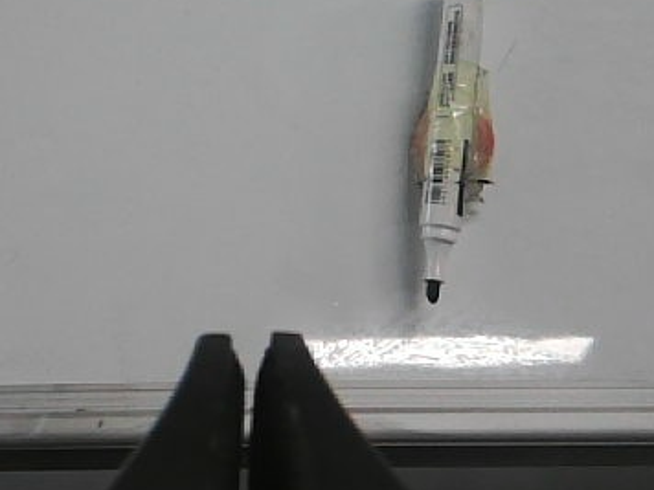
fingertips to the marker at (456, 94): 22.9 cm.
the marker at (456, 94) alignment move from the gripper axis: Right by 7.7 cm, then down by 2.7 cm.
